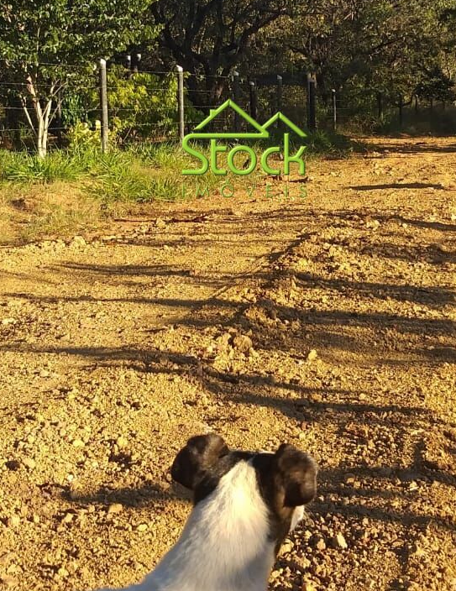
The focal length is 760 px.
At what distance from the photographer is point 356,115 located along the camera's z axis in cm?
2504

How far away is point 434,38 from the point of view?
25.0 m

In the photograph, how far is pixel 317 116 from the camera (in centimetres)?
2330

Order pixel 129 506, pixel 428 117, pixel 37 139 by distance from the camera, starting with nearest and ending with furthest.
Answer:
pixel 129 506 < pixel 37 139 < pixel 428 117

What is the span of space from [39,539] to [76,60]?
10.9m

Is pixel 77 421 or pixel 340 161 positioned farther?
pixel 340 161

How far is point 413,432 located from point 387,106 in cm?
2605

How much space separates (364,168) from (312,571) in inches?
446

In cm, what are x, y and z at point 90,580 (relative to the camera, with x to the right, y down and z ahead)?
(-41, 83, 250)

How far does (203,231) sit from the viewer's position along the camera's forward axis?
7.96 meters

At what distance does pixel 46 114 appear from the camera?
40.4 ft

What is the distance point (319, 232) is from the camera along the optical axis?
7.50 metres

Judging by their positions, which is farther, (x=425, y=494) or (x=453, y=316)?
(x=453, y=316)

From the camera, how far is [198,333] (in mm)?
4661

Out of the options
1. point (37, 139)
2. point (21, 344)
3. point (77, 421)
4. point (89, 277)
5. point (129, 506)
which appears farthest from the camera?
point (37, 139)

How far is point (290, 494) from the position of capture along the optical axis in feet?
5.62

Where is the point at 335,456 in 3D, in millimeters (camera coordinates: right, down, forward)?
(438, 628, 3232)

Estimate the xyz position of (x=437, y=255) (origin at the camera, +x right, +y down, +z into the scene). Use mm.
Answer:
(1749, -345, 6307)

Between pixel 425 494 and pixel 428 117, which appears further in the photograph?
pixel 428 117

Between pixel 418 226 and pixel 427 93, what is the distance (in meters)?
23.4

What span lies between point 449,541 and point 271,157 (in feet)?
41.4

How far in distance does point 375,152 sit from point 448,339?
41.4ft

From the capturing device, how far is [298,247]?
22.1 feet
